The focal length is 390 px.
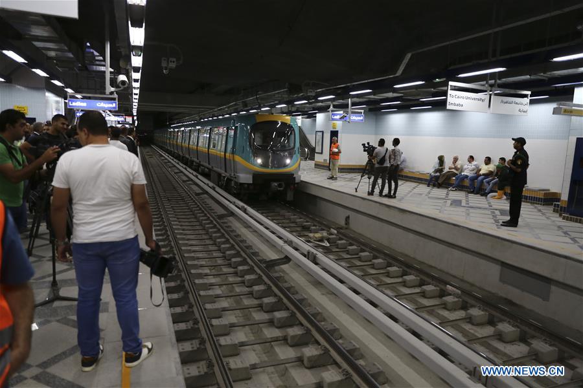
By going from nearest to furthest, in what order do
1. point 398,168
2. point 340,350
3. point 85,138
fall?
1. point 85,138
2. point 340,350
3. point 398,168

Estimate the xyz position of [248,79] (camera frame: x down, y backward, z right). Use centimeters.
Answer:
(-450, -1541, -170)

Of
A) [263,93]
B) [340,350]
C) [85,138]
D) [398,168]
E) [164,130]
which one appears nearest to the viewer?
[85,138]

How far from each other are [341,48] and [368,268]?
611 centimetres

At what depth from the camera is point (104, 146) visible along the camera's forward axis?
2639mm

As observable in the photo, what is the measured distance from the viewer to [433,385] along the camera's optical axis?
3.59 metres

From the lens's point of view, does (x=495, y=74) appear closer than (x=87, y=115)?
No

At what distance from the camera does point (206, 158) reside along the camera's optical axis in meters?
15.8

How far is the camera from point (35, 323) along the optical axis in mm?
3439

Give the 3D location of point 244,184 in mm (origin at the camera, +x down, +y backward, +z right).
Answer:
(-278, -11578, -1390)

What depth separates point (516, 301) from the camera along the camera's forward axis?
19.5 feet

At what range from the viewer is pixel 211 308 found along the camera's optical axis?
180 inches

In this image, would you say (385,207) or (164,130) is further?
(164,130)

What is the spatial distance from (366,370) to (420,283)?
3.02 m

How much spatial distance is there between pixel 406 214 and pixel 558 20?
4812 millimetres

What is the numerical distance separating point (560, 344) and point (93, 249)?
16.2 ft

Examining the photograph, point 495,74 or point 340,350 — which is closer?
point 340,350

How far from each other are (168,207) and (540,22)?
31.3ft

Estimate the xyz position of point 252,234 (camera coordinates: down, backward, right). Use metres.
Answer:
(0.87, -8.38, -0.83)

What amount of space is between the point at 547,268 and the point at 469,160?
857 centimetres

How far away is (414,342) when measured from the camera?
3.42 metres

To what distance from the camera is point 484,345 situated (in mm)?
4461

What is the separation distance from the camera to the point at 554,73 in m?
8.87
